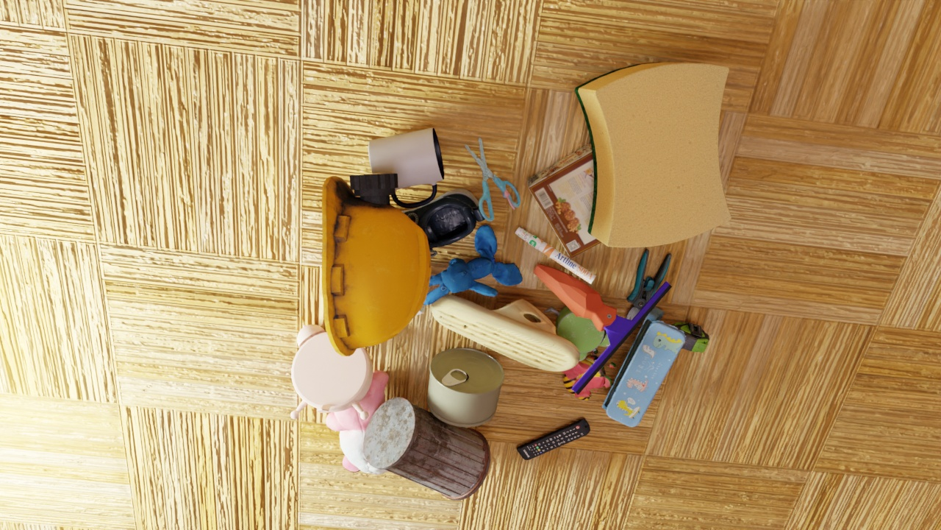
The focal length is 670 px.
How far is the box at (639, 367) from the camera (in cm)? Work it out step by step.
Edge pixels: (669, 324), (619, 422)
Real size ≈ 18.9 cm
Size in pixels = √((669 − 619)² + (422 − 324)²) = 110 px
Depth = focal length × real size ÷ size in pixels = 670 × 18.9 ÷ 110 = 115.1 cm
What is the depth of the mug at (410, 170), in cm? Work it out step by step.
Edge pixels: (401, 133), (416, 207)
Real size ≈ 11.3 cm
Size in pixels = √((416 − 401)² + (207 − 133)²) = 76 px
Depth = focal length × real size ÷ size in pixels = 670 × 11.3 ÷ 76 = 99.6 cm
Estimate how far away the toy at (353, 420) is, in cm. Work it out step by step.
Edge pixels: (375, 371), (368, 473)
Real size ≈ 18.5 cm
Size in pixels = √((375 − 368)² + (473 − 371)²) = 102 px
Depth = focal length × real size ÷ size in pixels = 670 × 18.5 ÷ 102 = 121.5 cm
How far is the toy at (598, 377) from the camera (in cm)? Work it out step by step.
Edge pixels: (571, 393), (612, 362)
Real size ≈ 9.1 cm
Size in pixels = √((612 − 571)² + (393 − 362)²) = 51 px
Depth = focal length × real size ÷ size in pixels = 670 × 9.1 ÷ 51 = 119.5 cm
